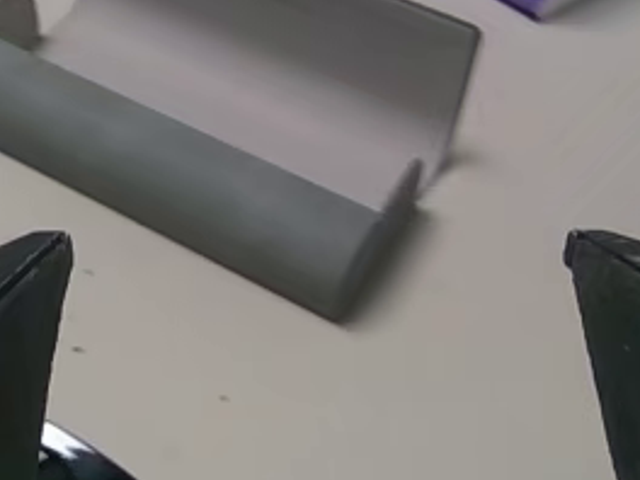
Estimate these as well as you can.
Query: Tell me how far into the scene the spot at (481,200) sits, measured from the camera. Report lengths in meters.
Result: ~0.305 m
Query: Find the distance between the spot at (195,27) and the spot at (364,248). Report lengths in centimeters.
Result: ~11.6 cm
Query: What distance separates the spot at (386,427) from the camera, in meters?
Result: ~0.240 m
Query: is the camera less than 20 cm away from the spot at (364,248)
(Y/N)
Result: N
